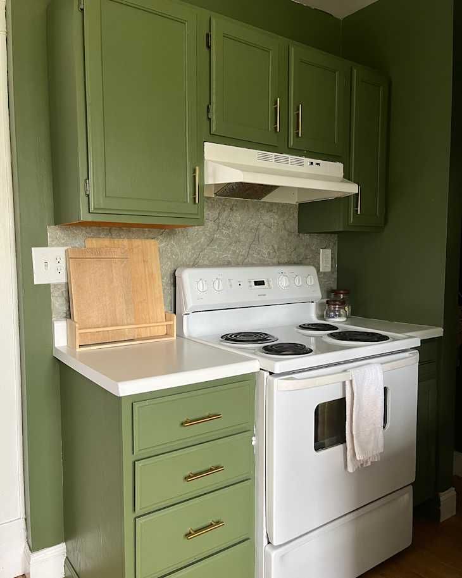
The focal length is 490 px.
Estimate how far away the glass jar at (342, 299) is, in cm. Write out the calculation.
Endpoints: (332, 290), (350, 315)
Real size ~ 17.3 cm
Apparent size = sqrt((350 - 332)**2 + (315 - 290)**2) = 31 px
Distance from the camera = focal length * real size / apparent size = 490 * 17.3 / 31 = 273.5 cm
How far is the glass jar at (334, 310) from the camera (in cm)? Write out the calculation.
Endpoints: (324, 310), (347, 310)
Real size ~ 12.1 cm
Apparent size = 347 - 324 = 23 px
Distance from the camera = focal length * real size / apparent size = 490 * 12.1 / 23 = 257.8 cm
